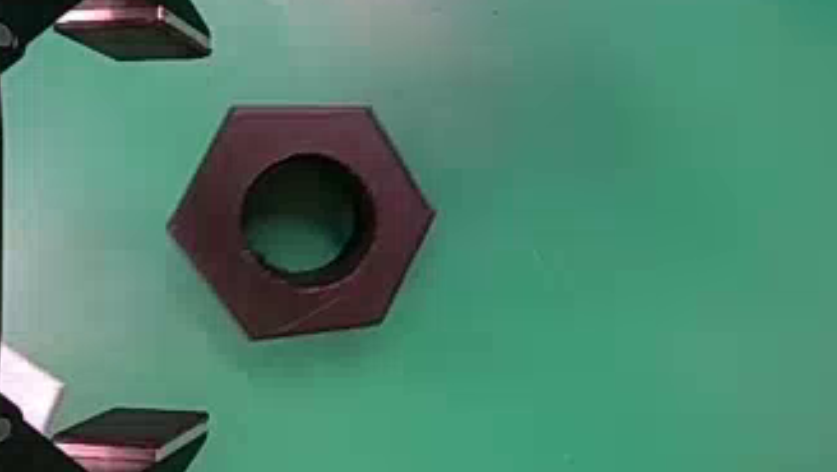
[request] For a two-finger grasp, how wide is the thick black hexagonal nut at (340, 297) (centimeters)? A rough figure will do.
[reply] 8 centimeters
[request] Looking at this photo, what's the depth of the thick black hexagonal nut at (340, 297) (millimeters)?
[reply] 212 millimeters
